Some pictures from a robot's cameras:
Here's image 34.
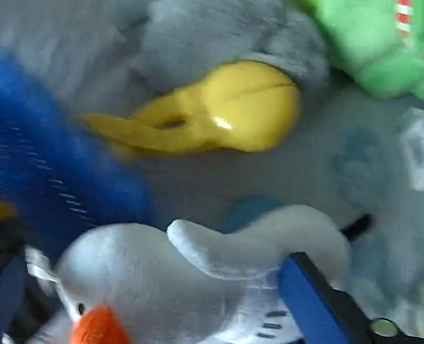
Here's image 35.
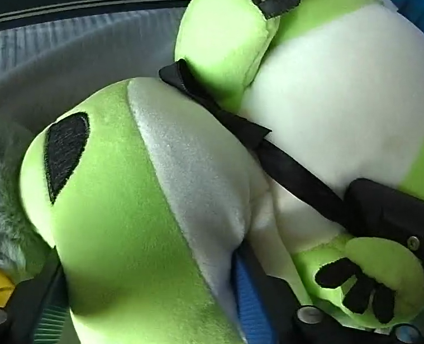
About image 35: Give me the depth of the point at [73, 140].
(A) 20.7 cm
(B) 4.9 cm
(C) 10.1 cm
(C) 10.1 cm
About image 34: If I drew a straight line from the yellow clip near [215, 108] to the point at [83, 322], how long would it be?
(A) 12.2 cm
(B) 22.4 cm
(A) 12.2 cm
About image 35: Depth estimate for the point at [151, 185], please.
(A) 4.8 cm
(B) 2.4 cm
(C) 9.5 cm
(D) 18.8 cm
(C) 9.5 cm
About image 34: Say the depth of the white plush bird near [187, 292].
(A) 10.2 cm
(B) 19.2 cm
(A) 10.2 cm
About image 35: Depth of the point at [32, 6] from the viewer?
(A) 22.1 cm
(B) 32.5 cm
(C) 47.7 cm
(A) 22.1 cm
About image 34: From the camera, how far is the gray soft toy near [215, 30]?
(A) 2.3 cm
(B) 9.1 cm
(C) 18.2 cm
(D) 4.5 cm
(C) 18.2 cm
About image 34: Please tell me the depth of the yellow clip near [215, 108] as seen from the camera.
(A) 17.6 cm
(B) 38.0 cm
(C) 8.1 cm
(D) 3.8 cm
(A) 17.6 cm
